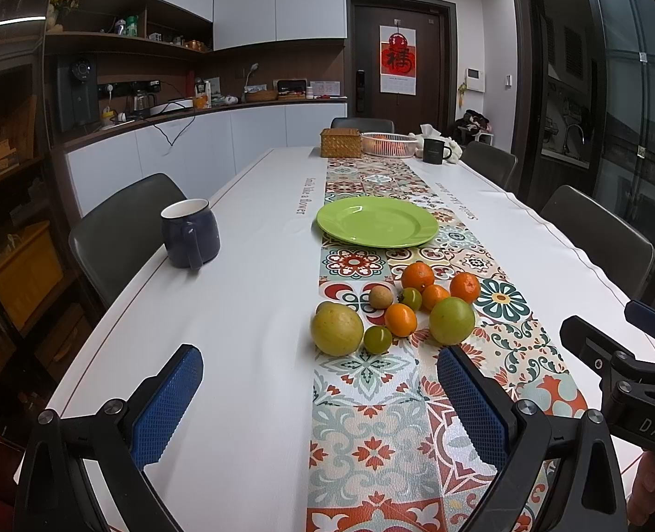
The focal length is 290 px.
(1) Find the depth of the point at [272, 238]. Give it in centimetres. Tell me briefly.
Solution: Looks like 48.0 centimeters.
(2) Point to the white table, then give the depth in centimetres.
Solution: [240, 322], 30.8 centimeters
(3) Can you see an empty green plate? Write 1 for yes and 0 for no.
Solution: 1
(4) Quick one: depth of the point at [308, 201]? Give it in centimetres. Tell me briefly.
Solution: Close to 63.0 centimeters.
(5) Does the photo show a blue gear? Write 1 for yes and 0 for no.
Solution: 0
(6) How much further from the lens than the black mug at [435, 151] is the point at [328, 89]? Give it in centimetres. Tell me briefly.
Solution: 99.8 centimeters, approximately.
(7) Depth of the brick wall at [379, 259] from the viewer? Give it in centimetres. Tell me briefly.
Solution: I'd need a view that shows the brick wall, and this one doesn't.
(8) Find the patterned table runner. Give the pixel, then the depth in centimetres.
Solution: [370, 452], 18.4 centimeters
